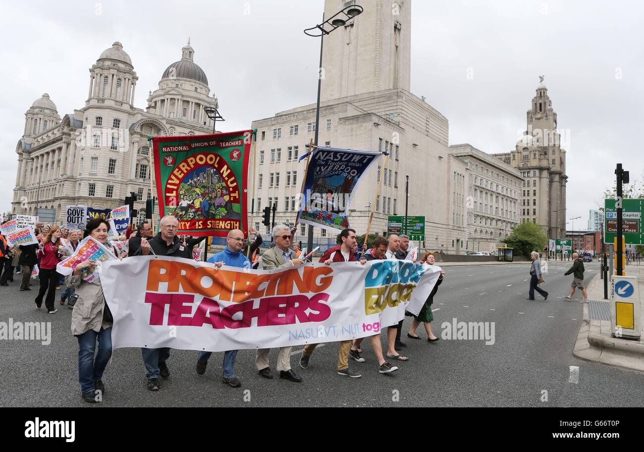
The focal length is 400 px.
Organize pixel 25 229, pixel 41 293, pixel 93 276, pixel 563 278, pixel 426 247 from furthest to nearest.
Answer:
1. pixel 426 247
2. pixel 563 278
3. pixel 25 229
4. pixel 41 293
5. pixel 93 276

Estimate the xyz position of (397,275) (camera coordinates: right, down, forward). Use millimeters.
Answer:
(1281, 836, 6793)

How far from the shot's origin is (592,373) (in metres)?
6.11

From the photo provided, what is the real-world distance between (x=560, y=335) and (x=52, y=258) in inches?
476

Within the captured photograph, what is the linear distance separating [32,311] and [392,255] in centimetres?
848

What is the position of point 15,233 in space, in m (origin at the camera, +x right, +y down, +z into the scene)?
(-9.90, 0.25, 12.95)

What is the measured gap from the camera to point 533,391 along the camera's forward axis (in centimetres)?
519

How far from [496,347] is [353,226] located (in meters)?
45.3

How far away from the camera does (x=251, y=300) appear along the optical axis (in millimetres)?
5449

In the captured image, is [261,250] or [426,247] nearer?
[261,250]

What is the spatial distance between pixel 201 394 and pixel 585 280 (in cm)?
2991

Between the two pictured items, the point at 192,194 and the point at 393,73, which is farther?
the point at 393,73

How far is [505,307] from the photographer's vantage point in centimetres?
1295

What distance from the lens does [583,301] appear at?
49.6 feet

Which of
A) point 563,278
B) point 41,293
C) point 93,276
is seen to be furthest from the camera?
point 563,278

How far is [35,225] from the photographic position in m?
17.0

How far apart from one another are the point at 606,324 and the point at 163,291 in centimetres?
976

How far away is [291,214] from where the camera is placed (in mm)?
58125

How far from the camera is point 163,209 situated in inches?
273

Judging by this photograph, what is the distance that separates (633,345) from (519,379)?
288cm

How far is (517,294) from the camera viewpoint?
1680 cm
